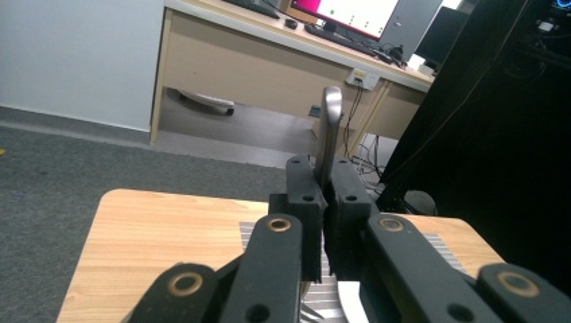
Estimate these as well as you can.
Compute the depth of pixel (251, 93) in camera coordinates. Reply in plain English.
Looking through the camera, pixel (251, 93) is about 1.51 metres away.

what depth is pixel (533, 181) at
Reply in plain English.
Seen from the camera, pixel (533, 181) lies at a depth of 1.25 metres.

What is the direct line distance between pixel (174, 175) and pixel (399, 57)? Reply in plain English.
Measured point to point, pixel (174, 175) and pixel (399, 57) are 1.52 metres apart.

